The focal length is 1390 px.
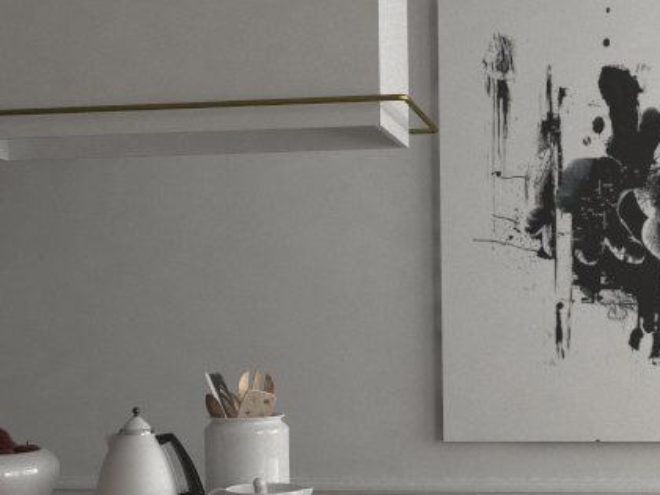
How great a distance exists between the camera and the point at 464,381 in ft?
13.3

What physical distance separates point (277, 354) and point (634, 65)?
4.40ft

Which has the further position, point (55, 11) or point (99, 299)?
point (99, 299)

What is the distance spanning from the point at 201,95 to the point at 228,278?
1.66m

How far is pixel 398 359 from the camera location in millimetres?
4138

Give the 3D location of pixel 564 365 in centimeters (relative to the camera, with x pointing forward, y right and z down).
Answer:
(401, 68, 34)

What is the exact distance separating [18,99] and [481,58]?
5.75 ft

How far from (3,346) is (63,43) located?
1.90 m

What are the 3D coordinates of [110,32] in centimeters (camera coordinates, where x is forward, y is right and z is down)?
(266, -41, -40)

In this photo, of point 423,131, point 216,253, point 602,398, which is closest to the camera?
point 423,131

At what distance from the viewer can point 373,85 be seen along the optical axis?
8.43 feet

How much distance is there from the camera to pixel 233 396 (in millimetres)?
2925

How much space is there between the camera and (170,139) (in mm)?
3042

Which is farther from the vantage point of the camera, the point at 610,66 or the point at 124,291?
the point at 124,291

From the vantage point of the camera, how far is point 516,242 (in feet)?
13.3

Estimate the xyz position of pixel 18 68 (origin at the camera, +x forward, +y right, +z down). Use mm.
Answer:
(2695, -591, -337)

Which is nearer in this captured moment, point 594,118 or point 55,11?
point 55,11

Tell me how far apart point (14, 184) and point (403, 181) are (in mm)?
1215

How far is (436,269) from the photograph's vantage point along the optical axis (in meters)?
4.13

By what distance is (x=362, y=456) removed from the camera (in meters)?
4.15

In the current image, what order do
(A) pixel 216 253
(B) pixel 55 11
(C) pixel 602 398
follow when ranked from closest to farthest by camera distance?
(B) pixel 55 11
(C) pixel 602 398
(A) pixel 216 253

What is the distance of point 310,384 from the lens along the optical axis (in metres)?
4.19

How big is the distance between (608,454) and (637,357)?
0.30m
